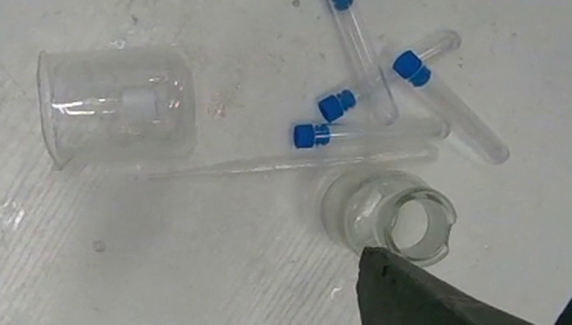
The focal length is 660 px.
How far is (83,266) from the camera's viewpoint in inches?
13.31

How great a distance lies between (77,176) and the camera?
337 mm

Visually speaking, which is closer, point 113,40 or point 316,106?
point 113,40

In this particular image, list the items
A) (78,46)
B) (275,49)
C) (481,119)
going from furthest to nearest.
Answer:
(481,119)
(275,49)
(78,46)

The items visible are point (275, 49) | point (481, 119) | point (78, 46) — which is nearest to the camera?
point (78, 46)

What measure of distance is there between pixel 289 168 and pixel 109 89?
105 mm

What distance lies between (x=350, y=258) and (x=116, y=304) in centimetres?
12.9

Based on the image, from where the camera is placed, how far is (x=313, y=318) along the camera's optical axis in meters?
0.36

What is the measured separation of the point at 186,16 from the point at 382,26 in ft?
0.35

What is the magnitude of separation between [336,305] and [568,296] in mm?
134

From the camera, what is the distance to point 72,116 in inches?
13.12

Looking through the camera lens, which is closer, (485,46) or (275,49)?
(275,49)

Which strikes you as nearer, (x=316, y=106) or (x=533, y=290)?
(x=316, y=106)

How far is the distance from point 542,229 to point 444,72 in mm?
104

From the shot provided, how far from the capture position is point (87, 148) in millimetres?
337

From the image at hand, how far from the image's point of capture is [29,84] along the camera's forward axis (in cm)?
33.1

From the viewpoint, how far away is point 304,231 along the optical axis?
364mm

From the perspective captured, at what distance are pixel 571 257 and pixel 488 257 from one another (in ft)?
0.16

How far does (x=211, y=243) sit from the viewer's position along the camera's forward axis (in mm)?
353

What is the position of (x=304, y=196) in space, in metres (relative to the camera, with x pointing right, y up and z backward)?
(0.009, -0.018, -0.363)

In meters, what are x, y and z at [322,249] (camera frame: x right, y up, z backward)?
(0.019, -0.048, -0.367)

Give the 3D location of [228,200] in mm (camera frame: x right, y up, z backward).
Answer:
(-32, -21, -354)

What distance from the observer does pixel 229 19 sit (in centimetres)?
35.3
